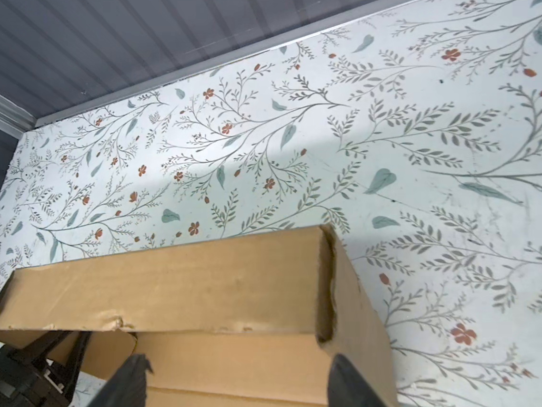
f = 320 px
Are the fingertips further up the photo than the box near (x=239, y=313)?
No.
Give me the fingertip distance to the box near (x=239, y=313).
5.3 cm.
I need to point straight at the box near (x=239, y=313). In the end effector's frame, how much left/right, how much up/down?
Right by 0.3 cm / down by 2.7 cm.
